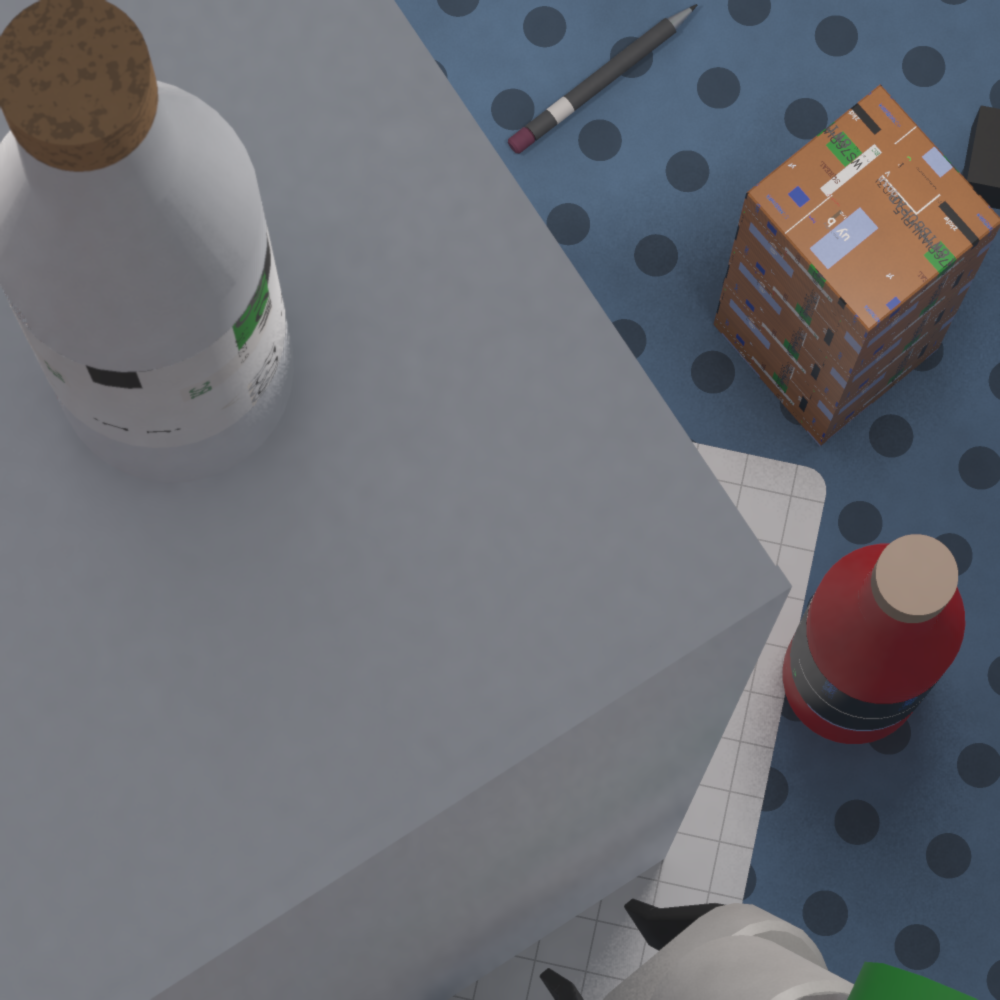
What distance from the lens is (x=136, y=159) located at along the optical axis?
69.1 cm

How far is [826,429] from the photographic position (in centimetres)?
150.7

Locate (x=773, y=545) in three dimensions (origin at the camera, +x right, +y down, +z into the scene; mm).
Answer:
(118, 20, 1530)

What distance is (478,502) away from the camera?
888mm

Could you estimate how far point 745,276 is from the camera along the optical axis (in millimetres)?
1444

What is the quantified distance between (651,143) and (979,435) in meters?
0.193

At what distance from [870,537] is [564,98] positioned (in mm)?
236

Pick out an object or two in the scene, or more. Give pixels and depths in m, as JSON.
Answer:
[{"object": "pen", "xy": [597, 81], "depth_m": 1.564}]

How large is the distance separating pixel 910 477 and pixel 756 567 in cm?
66.2

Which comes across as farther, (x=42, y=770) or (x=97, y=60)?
(x=42, y=770)

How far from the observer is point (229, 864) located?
2.853 ft

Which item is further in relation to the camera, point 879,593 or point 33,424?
point 879,593

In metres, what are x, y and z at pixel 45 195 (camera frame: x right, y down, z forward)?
(-0.091, -0.061, 0.708)

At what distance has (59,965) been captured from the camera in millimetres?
864

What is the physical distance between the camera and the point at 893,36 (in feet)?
5.177

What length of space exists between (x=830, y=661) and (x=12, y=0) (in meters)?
0.561

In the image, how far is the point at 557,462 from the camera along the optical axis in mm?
891

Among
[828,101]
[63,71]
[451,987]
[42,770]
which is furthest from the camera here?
[828,101]
